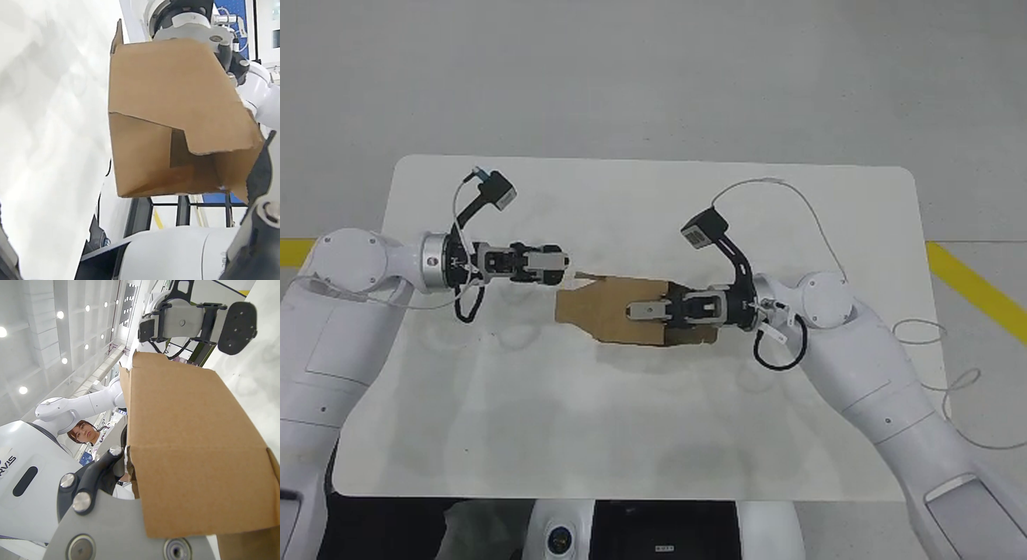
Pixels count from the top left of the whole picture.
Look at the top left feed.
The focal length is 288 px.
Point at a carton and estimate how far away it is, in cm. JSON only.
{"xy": [174, 109], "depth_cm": 16.7}
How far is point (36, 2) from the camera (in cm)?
37.4
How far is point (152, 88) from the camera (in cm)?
18.2
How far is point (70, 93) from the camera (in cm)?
44.8
